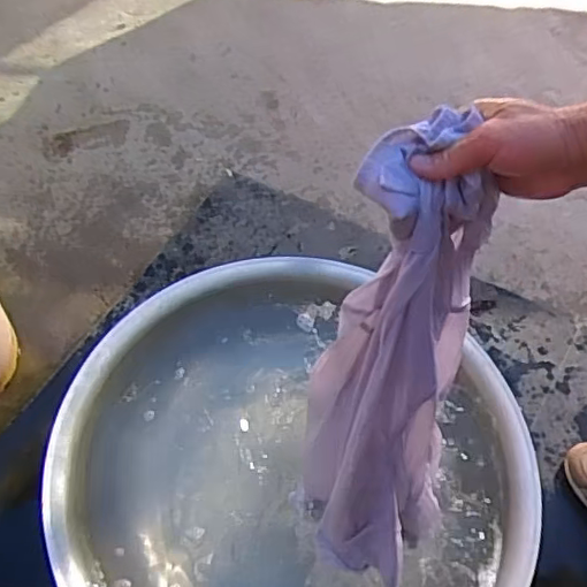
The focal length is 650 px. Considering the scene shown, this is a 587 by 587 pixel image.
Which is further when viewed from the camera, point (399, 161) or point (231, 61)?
point (231, 61)

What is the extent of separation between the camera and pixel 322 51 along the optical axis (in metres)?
1.621

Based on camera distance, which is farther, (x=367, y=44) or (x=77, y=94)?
(x=367, y=44)

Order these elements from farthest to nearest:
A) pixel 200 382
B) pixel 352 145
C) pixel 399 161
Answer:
pixel 352 145 → pixel 200 382 → pixel 399 161

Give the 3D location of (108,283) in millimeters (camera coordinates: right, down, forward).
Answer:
(-350, -19, 1218)

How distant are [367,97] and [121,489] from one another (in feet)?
3.504

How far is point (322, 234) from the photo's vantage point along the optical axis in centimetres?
132.5

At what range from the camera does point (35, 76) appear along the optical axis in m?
1.456

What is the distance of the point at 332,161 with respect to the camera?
1.443m

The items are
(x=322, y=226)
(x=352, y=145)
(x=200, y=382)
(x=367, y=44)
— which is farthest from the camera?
(x=367, y=44)

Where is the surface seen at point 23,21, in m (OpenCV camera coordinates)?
(-0.652, -0.657, 1.552)

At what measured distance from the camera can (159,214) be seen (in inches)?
51.65

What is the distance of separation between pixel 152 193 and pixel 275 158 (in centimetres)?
28.5

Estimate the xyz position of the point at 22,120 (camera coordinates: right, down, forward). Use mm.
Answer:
(-579, -370, 1373)

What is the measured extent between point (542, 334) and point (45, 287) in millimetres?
941

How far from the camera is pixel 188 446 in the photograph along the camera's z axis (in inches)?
37.67

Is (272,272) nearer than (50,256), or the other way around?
(272,272)

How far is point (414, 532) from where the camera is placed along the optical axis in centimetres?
83.7

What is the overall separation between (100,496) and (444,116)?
0.751 m

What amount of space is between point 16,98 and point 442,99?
39.95 inches

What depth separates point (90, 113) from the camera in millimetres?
1413

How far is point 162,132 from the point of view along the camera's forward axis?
142.0cm

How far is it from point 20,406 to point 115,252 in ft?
1.131
